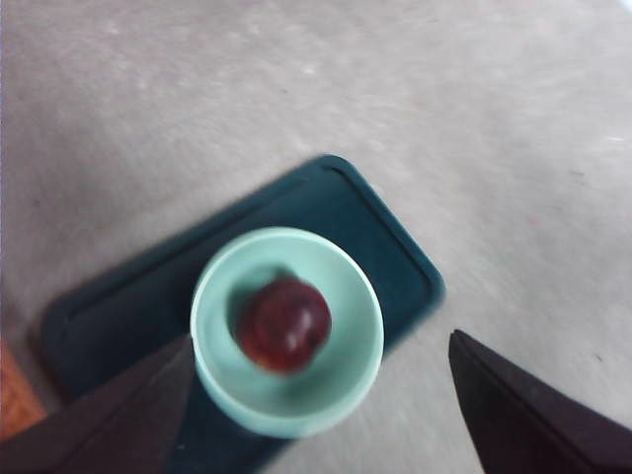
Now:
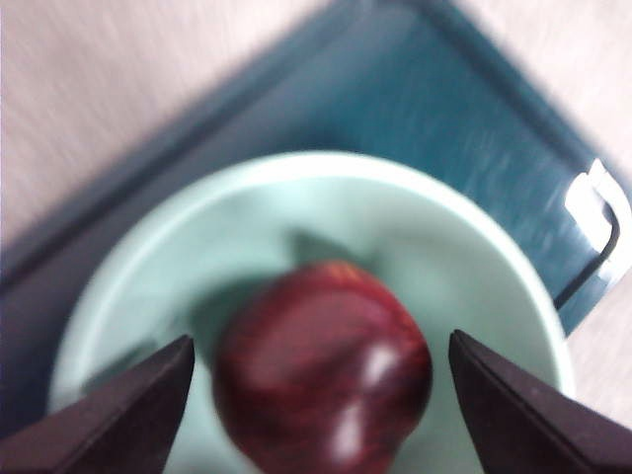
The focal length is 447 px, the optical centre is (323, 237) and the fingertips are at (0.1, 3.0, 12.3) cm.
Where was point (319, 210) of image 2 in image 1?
[292, 255]
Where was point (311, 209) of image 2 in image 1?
[288, 254]
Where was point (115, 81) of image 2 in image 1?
[194, 191]
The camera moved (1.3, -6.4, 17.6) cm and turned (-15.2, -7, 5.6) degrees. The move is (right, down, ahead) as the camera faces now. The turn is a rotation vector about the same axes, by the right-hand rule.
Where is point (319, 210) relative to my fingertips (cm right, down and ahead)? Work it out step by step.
Match in image 1: (292, 255)
Lens distortion: small
Corrected for the turn = (292, 255) rotated by (15.2, 7, -5.6) degrees = (343, 135)
Shift in y = 135 - 210 = -75 px
Pixels from centre = 135 - 237 = -102 px
Depth = (focal length * move down - pixels from centre * move ahead) / shift = (447 * (-6.4) - (-102) * 17.6) / (-75) = (-2860.8 - (-1795.2)) / (-75) = -1065.6 / (-75) = 14.2 cm
Right of the camera = (x - centre x) * depth / focal length = (319 - 323) * 14.2 / 447 = -0.1 cm
Down from the camera = (y - centre y) * depth / focal length = (210 - 237) * 14.2 / 447 = -0.9 cm
Offset = (right, down, depth) - fingertips = (-0.1, -0.9, 14.2) - (0.1, 3.0, 12.3) = (-0.2, -3.9, 1.9) cm
Between the fingers? no
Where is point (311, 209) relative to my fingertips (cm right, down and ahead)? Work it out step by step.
Match in image 1: (288, 254)
Lens distortion: small
Corrected for the turn = (288, 254) rotated by (15.2, 7, -5.6) degrees = (339, 134)
Shift in y = 134 - 209 = -75 px
Pixels from centre = 134 - 237 = -103 px
Depth = (focal length * move down - pixels from centre * move ahead) / shift = (447 * (-6.4) - (-103) * 17.6) / (-75) = (-2860.8 - (-1812.8)) / (-75) = -1048 / (-75) = 14.0 cm
Right of the camera = (x - centre x) * depth / focal length = (311 - 323) * 14.0 / 447 = -0.4 cm
Down from the camera = (y - centre y) * depth / focal length = (209 - 237) * 14.0 / 447 = -0.9 cm
Offset = (right, down, depth) - fingertips = (-0.4, -0.9, 14.0) - (0.1, 3.0, 12.3) = (-0.5, -3.9, 1.7) cm
Between the fingers? no
